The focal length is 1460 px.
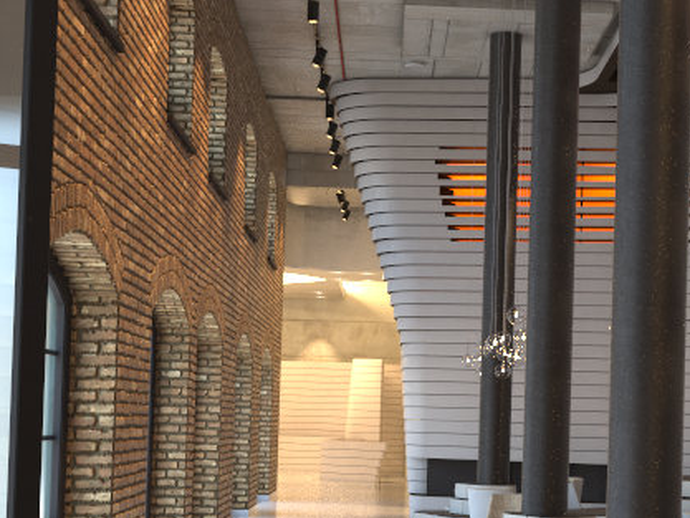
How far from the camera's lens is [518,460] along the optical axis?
1985 cm

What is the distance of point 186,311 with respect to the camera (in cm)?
1365

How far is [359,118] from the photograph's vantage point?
20549mm

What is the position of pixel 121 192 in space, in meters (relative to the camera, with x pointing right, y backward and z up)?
(-1.53, -10.24, 0.44)

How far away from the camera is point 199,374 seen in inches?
661

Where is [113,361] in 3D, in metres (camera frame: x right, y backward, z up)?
(-1.59, -10.16, -0.71)

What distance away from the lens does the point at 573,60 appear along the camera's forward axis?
1178cm

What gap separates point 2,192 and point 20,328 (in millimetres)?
314

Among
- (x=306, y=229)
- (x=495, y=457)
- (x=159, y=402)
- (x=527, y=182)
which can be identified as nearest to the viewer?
(x=159, y=402)

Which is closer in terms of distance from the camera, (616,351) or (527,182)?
(616,351)

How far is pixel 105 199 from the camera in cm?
965

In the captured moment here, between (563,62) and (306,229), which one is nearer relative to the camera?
(563,62)

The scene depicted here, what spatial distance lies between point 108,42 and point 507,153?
814cm

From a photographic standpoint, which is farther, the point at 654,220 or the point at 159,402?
the point at 159,402

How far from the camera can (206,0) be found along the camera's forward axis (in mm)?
14619

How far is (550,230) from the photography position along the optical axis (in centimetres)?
1160

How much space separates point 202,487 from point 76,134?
28.0ft

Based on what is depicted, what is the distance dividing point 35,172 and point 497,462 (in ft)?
46.5

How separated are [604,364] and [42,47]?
17.2m

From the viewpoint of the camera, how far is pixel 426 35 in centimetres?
1760

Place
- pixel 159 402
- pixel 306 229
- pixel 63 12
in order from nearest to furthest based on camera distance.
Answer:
pixel 63 12 < pixel 159 402 < pixel 306 229

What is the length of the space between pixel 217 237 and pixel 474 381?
554 centimetres

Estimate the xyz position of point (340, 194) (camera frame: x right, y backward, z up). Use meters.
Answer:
(-0.08, -30.02, 1.30)
